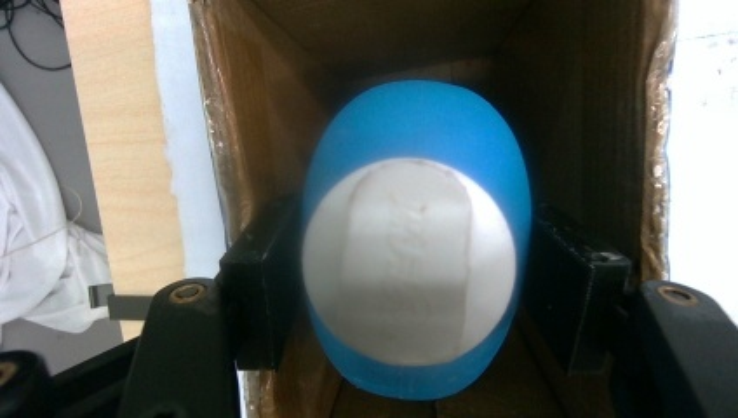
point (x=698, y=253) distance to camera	22.9 centimetres
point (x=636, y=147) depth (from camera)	8.6 centimetres
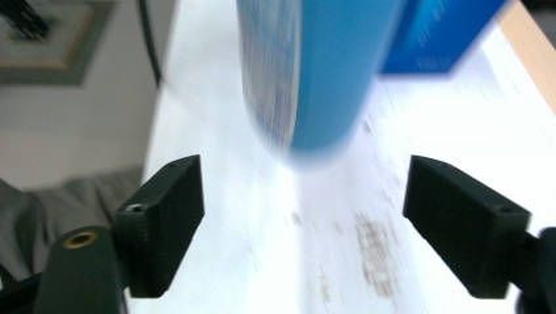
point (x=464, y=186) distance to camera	7.6 centimetres
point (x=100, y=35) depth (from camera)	135.2 centimetres
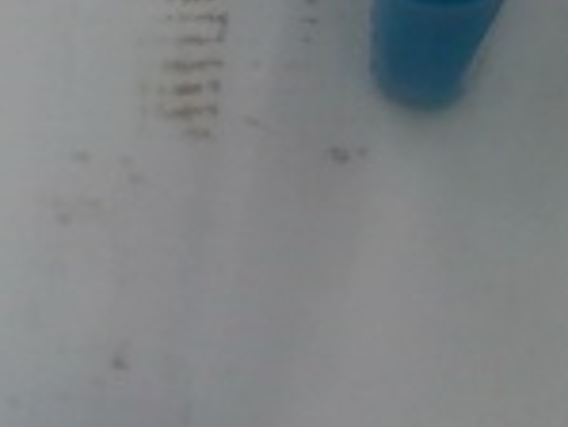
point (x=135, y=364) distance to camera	39.2 centimetres
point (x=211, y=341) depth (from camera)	38.9 centimetres
